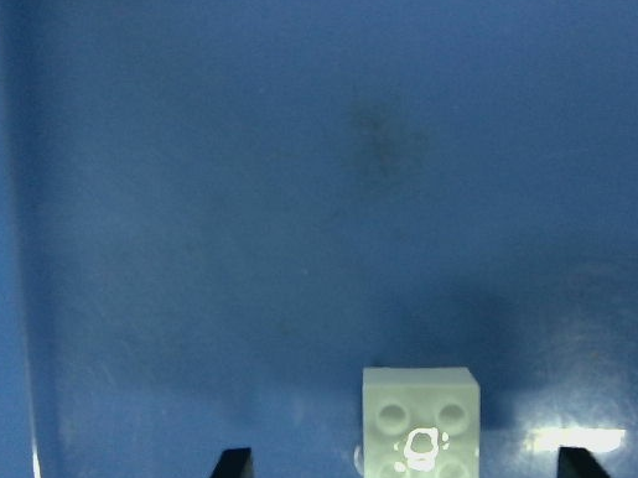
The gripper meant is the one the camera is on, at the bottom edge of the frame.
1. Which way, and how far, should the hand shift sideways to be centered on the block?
0.4 cm to the right, more or less.
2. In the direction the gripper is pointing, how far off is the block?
The block is 0.7 cm ahead.
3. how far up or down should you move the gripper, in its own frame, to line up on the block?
You need 1.2 cm up.
